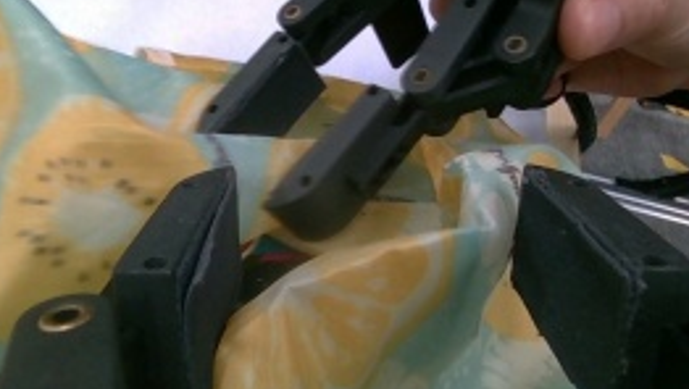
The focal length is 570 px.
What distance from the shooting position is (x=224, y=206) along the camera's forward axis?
8.8 centimetres

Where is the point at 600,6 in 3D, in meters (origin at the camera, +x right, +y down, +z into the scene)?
(0.064, -0.047, 0.143)

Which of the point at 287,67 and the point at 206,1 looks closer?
the point at 287,67

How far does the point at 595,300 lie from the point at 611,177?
4.426ft

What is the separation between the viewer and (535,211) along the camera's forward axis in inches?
3.71

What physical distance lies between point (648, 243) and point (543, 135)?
0.843ft

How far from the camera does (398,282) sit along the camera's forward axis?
91 mm

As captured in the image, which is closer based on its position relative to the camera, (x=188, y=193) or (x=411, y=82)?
(x=188, y=193)

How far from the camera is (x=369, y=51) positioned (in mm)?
336

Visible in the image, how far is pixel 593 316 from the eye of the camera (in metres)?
0.078

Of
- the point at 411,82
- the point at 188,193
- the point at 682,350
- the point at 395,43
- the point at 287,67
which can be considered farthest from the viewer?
the point at 395,43

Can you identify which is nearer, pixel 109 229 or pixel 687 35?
pixel 109 229

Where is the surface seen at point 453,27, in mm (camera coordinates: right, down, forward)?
(27, -42, 141)

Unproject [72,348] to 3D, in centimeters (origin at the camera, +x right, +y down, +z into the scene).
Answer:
(-2.8, 1.6, 5.8)

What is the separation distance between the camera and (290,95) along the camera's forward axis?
169 millimetres

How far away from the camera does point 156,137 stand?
0.105m

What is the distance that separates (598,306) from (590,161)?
1359 millimetres

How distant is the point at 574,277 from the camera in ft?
0.270

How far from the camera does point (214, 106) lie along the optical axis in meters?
0.159

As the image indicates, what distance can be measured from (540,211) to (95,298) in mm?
66

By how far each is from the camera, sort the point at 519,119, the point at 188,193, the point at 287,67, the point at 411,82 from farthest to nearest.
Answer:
the point at 519,119 → the point at 287,67 → the point at 411,82 → the point at 188,193

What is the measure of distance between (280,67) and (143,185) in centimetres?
7.4
